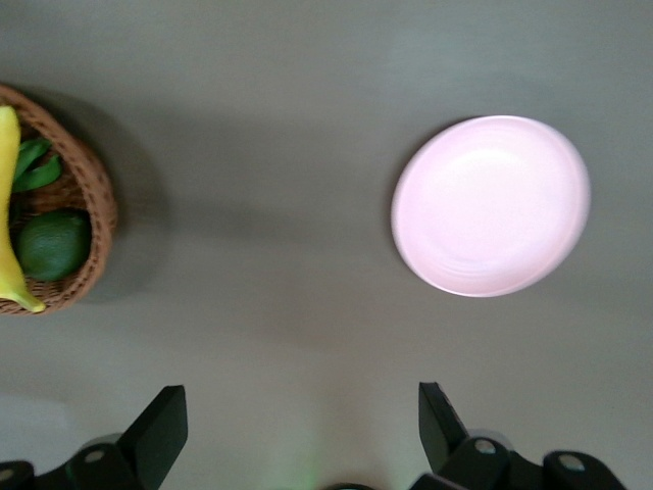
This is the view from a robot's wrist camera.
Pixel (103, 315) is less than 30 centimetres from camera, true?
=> Nope
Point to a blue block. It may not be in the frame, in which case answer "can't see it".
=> can't see it
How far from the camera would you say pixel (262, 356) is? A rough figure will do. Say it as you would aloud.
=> Fifty-one centimetres
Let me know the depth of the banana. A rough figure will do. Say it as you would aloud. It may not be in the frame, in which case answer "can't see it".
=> Thirty-six centimetres
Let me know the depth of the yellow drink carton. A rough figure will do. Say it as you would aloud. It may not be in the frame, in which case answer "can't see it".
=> can't see it
